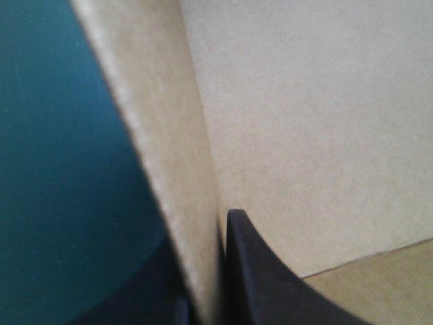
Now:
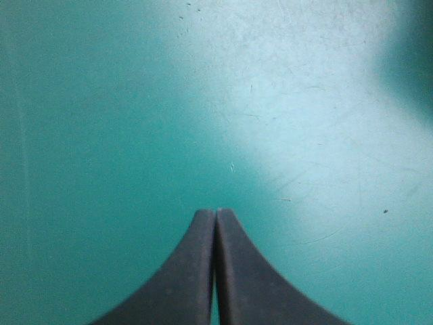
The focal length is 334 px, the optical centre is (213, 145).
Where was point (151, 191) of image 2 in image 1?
out of view
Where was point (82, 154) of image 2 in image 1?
out of view
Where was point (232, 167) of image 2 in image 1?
out of view
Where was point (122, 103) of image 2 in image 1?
out of view
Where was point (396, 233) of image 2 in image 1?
out of view
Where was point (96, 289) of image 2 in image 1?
out of view
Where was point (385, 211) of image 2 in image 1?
out of view
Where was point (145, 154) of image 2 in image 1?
out of view
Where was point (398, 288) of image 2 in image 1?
out of view
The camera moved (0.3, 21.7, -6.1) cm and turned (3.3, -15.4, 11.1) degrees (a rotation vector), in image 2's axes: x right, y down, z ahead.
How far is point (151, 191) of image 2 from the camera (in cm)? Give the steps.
Match in image 1: out of view, so can't triangulate
Depth ≈ 28.8 cm
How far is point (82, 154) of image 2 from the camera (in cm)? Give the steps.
Match in image 1: out of view, so can't triangulate
Depth ≈ 29.7 cm
